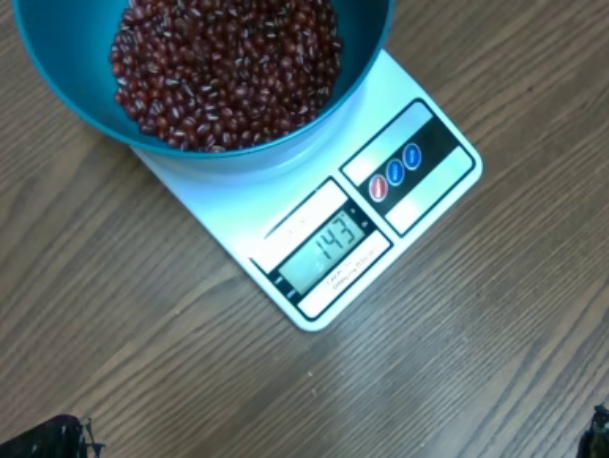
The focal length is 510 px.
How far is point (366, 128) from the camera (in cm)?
30.4
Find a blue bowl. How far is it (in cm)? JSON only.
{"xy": [70, 10], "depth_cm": 24.8}
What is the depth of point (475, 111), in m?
0.334
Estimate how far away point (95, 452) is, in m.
0.294
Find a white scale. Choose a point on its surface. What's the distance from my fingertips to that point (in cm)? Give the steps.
Where the fingertips would meet: pixel (334, 447), depth ~ 9.5 cm
White scale: pixel (314, 207), depth ~ 29.8 cm
Forward = object depth - fingertip depth = 29.8 - 9.5 = 20.3 cm
Right of the fingertips ~ -1.4 cm
Down from the fingertips ~ -6.7 cm
Distance = sqrt(forward**2 + right**2 + down**2) = sqrt(20.3**2 + (-1.4)**2 + (-6.7)**2) = 21.4 cm
